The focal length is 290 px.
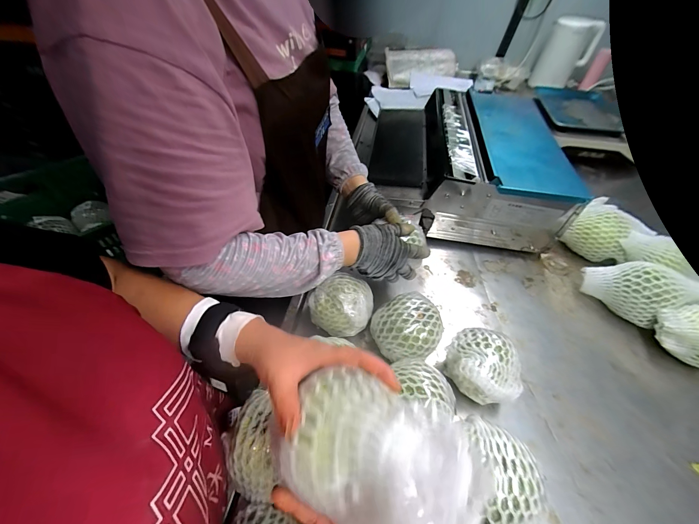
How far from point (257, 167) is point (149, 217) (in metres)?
0.161

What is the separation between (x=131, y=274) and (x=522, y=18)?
5.252 feet

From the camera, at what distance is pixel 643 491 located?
396mm

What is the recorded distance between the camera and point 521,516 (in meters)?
0.310

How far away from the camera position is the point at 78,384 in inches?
6.78

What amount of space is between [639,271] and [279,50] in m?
0.684

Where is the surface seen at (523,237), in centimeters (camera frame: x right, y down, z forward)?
(41.4, -5.9, 69.8)

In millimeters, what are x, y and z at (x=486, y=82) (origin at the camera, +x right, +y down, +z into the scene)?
(571, -750, 1228)

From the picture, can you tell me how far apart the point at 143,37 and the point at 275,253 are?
0.226 m

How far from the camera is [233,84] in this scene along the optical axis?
1.021 feet

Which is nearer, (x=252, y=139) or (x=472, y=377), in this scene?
(x=252, y=139)

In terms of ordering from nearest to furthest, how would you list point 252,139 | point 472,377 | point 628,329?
point 252,139 < point 472,377 < point 628,329

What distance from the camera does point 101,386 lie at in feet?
0.599

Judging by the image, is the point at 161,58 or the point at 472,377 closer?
the point at 161,58

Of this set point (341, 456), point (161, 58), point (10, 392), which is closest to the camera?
point (10, 392)

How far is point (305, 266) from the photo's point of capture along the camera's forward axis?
392mm

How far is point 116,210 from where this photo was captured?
0.929 feet

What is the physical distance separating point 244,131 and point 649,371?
0.748 m

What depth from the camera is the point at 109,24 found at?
0.213 metres

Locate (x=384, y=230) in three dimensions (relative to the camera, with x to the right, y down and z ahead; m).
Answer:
(0.054, -0.049, 0.451)

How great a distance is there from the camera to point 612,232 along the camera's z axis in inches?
23.81

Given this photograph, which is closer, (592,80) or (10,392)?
(10,392)

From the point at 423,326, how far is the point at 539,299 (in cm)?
31.5
